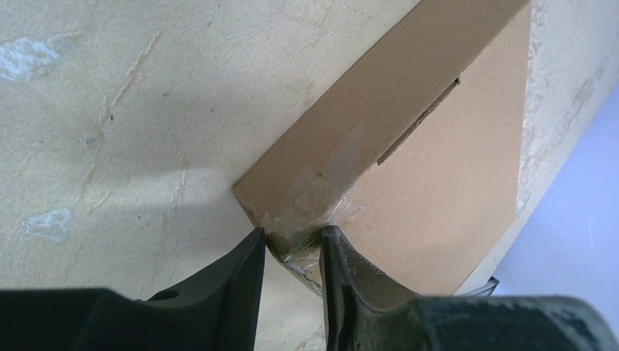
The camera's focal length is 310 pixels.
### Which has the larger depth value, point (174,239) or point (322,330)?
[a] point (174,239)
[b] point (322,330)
[b] point (322,330)

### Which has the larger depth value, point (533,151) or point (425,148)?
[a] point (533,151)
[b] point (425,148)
[a] point (533,151)

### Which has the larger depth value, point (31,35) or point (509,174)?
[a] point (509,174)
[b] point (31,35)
[a] point (509,174)

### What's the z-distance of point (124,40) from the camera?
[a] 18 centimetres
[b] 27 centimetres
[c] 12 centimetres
[c] 12 centimetres

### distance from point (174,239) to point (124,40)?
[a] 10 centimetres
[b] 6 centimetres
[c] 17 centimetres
[a] 10 centimetres

